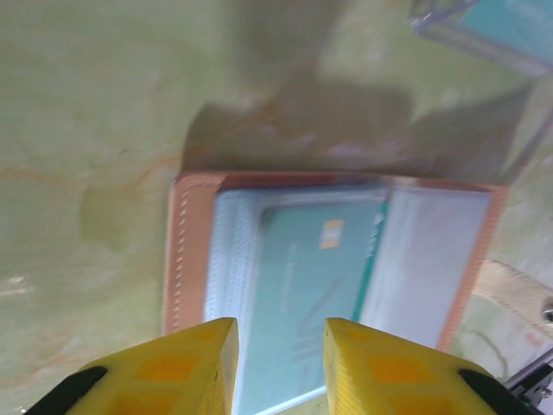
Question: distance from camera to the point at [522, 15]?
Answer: About 12.7 cm.

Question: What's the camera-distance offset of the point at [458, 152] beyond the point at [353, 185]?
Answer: About 4.3 cm.

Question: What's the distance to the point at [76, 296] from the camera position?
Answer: About 9.5 cm.

